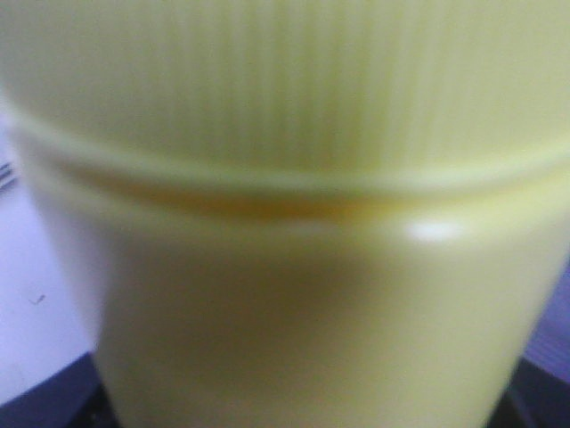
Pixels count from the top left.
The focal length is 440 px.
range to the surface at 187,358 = 8.1cm
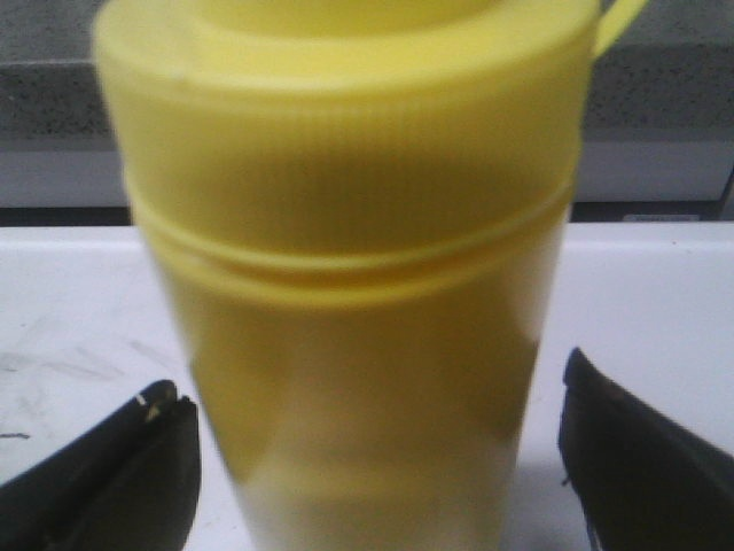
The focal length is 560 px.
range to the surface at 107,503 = 8.2cm
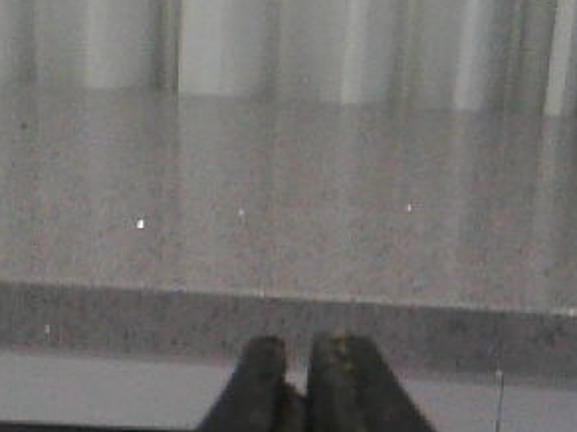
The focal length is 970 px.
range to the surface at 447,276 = 57.7cm
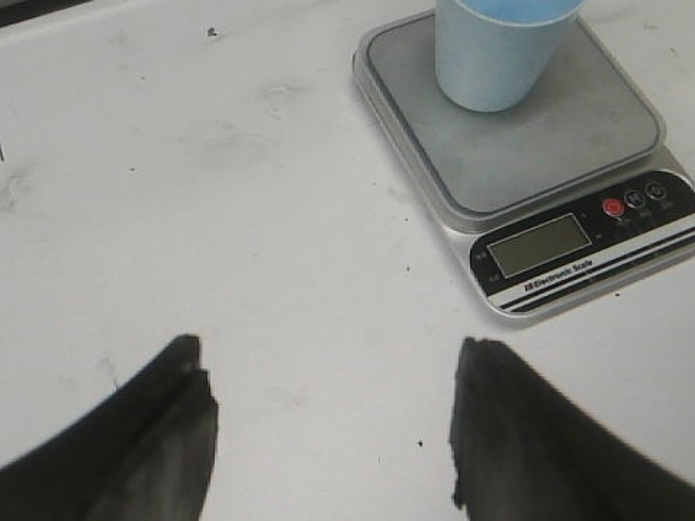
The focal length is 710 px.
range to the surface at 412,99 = 41.0cm
